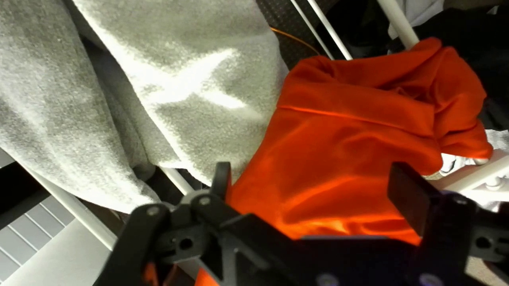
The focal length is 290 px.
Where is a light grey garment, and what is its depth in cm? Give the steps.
Location: (193, 48)
Endpoints: (138, 97), (272, 32)
Span in the image = √((272 − 138)² + (97 − 32)²) = 149 px
Physical span ≈ 11.5 cm
Distance from the camera = focal length × physical span / span in the image = 290 × 11.5 / 149 = 22.4 cm
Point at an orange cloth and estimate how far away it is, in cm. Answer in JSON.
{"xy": [373, 111], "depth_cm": 19.1}
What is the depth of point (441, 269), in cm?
7.2
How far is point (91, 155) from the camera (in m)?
0.22
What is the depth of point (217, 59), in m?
0.21
